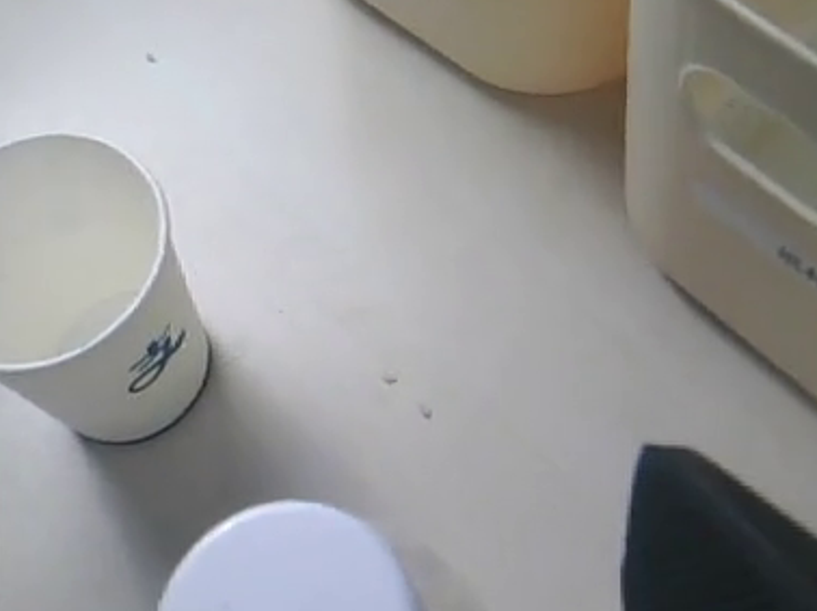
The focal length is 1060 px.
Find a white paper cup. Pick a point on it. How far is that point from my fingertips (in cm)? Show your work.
Where the fingertips would meet: pixel (314, 515), depth ≈ 12.0 cm
White paper cup: pixel (46, 288), depth ≈ 35.1 cm
Ahead = object depth - fingertip depth = 35.1 - 12.0 = 23.1 cm
Right of the fingertips ≈ -8.9 cm
Down from the fingertips ≈ -1.4 cm
Distance = √(ahead² + right² + down²) = √(23.1² + (-8.9)² + (-1.4)²) = 24.8 cm
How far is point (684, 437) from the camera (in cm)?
31.7
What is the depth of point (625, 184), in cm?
36.6
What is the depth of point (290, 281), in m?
0.366
